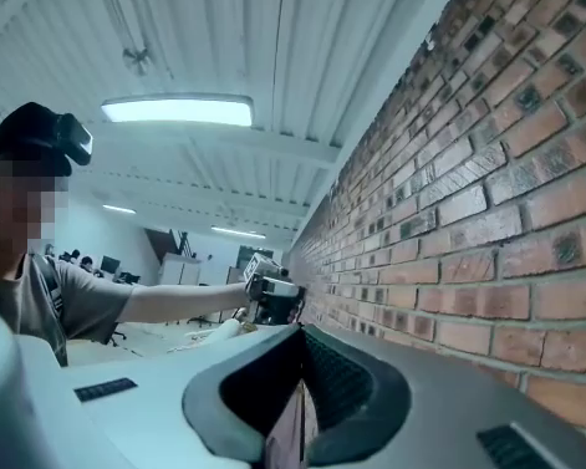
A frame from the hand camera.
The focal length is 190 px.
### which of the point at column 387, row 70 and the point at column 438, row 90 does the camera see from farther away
point at column 387, row 70

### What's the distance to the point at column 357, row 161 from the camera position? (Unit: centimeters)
93.7

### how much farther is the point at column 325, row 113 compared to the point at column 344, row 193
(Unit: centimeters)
20.2

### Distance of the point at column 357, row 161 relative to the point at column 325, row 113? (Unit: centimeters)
65.0

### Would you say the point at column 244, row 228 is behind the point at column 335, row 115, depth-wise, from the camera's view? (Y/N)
Y

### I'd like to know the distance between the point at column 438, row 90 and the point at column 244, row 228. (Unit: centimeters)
407.6

